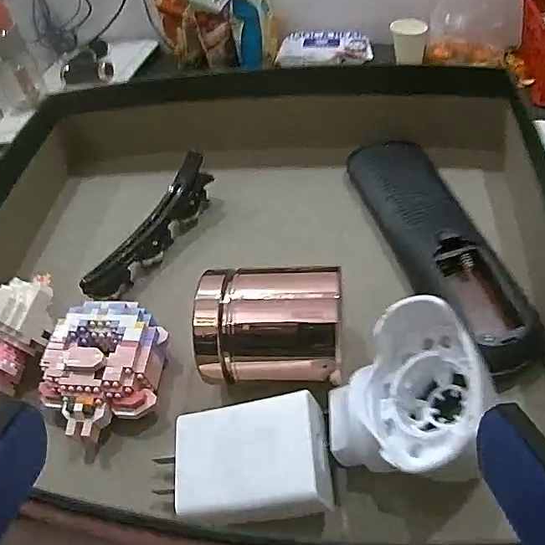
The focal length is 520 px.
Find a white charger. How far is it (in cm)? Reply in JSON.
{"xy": [252, 467], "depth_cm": 15.7}
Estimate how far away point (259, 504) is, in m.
0.149
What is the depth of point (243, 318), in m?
0.180
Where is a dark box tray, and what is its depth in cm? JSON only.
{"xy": [537, 160], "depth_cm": 20.3}
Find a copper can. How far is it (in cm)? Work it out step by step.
Pixel: (269, 325)
Endpoints: (192, 326), (341, 326)
Span in the image = 341 − 192 = 149 px
Physical span ≈ 5.2 cm
Distance from the camera = focal length × physical span ÷ span in the image = 520 × 5.2 ÷ 149 = 18.1 cm
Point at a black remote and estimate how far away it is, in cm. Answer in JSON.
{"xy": [436, 223], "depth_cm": 22.9}
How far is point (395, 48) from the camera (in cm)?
94.0
